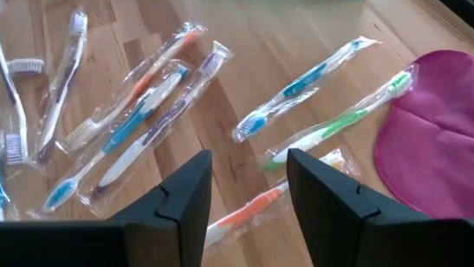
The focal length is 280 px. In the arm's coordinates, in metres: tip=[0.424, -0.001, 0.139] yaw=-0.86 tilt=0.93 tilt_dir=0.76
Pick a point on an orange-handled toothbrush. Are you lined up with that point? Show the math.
Orange-handled toothbrush: at (247, 209)
Where the gripper would land, going straight down: (252, 227)
Offset right in the image ≈ -0.004 m
Offset up in the image ≈ 0.014 m
Image right, in the arm's axes = (cos(yaw), sin(yaw)) = (cos(-0.86), sin(-0.86)) = (0.652, -0.758)
Image up, in the arm's axes = (-sin(yaw), cos(yaw)) = (0.758, 0.652)
Move = offset right × image right + offset up × image up = -0.004 × (0.652, -0.758) + 0.014 × (0.758, 0.652) = (0.008, 0.012) m
New position = tip + move = (0.424, -0.001) + (0.008, 0.012) = (0.432, 0.011) m
Distance to move = √(0.008² + 0.012²) = 0.014 m
Lined up (within 0.02 m)? 0.014 < 0.02, so yes
